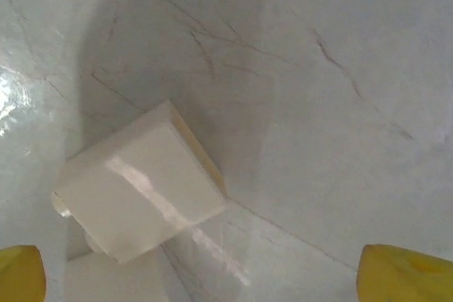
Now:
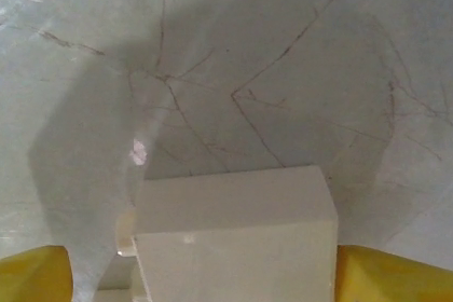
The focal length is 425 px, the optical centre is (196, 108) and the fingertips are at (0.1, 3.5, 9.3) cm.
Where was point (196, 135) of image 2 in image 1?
[82, 111]
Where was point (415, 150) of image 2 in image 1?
[235, 73]
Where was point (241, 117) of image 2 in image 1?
[104, 87]
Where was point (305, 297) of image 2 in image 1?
[193, 192]
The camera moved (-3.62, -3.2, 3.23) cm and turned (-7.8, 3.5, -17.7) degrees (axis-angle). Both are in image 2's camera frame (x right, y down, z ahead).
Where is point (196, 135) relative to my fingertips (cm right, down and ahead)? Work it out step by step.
In image 1: (82, 111)
Lens distortion: small
Without the rotation = (82, 111) rotated by (7.8, -3.5, 17.7) degrees = (66, 13)
Disparity in x = 66 − 196 = -130 px
Pixels from centre = 66 − 196 = -130 px
Depth = (focal length × move right − pixels from centre × move ahead) / disparity = (425 × (-3.62) − (-130) × 3.23) / (-130) = (-1538.5 − (-419.9)) / (-130) = -1118.6 / (-130) = 8.6 cm
Right of the camera = (x − centre x) × depth / focal length = (196 − 196) × 8.6 / 425 = 0.0 cm
Down from the camera = (y − centre y) × depth / focal length = (135 − 108) × 8.6 / 425 = 0.5 cm
Offset = (right, down, depth) − fingertips = (0.0, 0.5, 8.6) − (0.1, 3.5, 9.3) = (-0.1, -3.0, -0.7) cm
Between the fingers? no
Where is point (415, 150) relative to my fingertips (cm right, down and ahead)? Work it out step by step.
In image 1: (235, 73)
Lens distortion: small
Without the rotation = (235, 73) rotated by (7.8, -3.5, 17.7) degrees = (228, 25)
Disparity in x = 228 − 415 = -187 px
Pixels from centre = 228 − 196 = 32 px
Depth = (focal length × move right − pixels from centre × move ahead) / disparity = (425 × (-3.62) − 32 × 3.23) / (-187) = (-1538.5 − 103.36) / (-187) = -1641.86 / (-187) = 8.8 cm
Right of the camera = (x − centre x) × depth / focal length = (415 − 196) × 8.8 / 425 = 4.5 cm
Down from the camera = (y − centre y) × depth / focal length = (150 − 108) × 8.8 / 425 = 0.9 cm
Offset = (right, down, depth) − fingertips = (4.5, 0.9, 8.8) − (0.1, 3.5, 9.3) = (4.4, -2.6, -0.5) cm
Between the fingers? no
